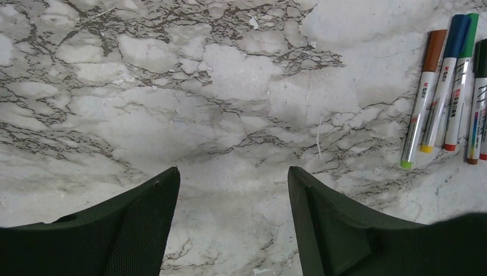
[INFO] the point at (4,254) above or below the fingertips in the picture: Below
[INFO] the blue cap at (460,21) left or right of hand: Right
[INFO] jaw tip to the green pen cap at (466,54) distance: 279 millimeters
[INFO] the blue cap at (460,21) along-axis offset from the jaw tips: 164 millimeters
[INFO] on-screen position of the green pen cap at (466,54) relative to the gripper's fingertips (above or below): Above
